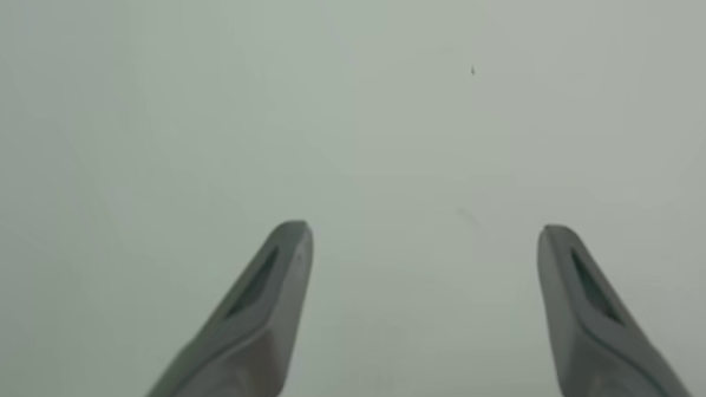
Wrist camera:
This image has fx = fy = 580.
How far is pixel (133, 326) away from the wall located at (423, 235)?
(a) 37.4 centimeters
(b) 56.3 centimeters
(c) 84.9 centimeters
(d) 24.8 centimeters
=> a
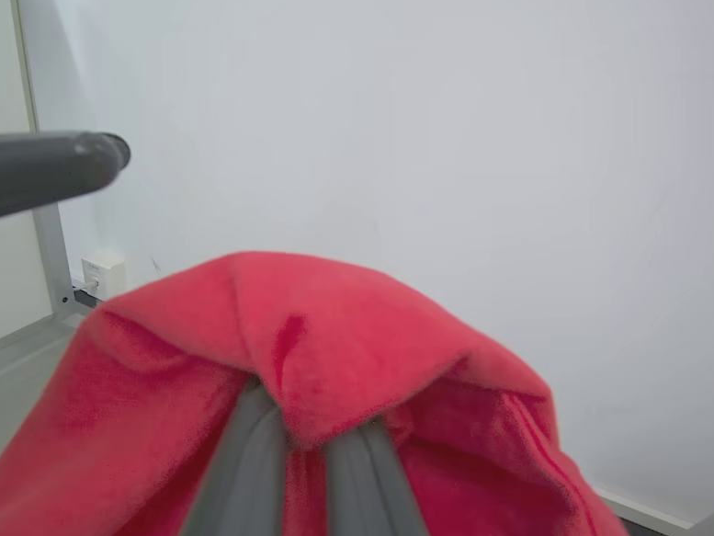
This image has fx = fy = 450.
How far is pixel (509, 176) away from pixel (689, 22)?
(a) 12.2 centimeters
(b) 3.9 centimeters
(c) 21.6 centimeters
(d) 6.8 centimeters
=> c
